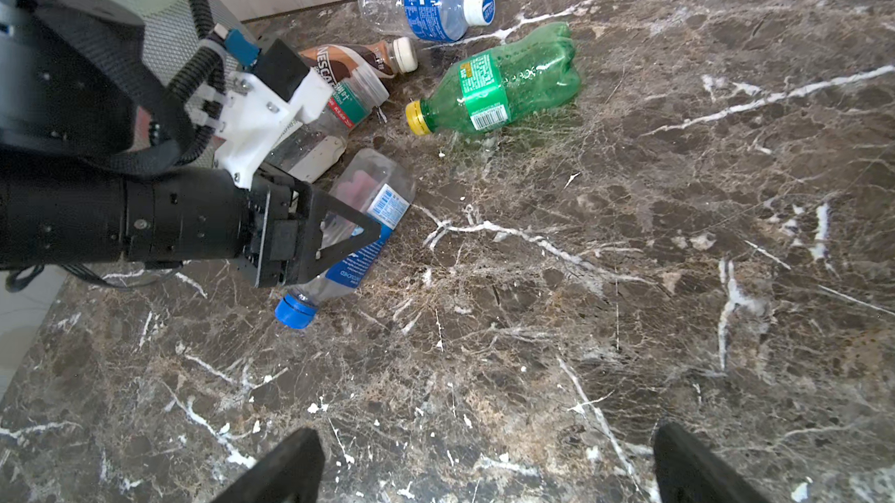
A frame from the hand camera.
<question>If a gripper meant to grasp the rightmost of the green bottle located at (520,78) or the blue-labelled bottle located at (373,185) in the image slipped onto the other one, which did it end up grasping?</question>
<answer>The blue-labelled bottle</answer>
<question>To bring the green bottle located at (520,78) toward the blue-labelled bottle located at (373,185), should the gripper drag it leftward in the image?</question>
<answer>Yes</answer>
